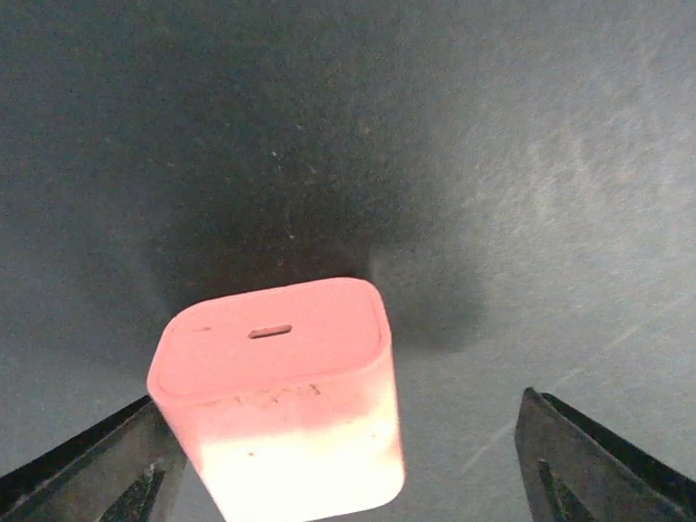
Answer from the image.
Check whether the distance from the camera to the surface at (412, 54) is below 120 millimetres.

Yes.

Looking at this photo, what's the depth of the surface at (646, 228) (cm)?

Around 9.5 centimetres.

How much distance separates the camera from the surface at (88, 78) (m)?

Around 0.068 metres.

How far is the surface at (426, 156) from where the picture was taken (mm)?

Around 81 millimetres.

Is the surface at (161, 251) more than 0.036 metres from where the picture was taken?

Yes.

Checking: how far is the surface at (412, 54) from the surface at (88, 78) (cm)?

Around 5.1 centimetres.

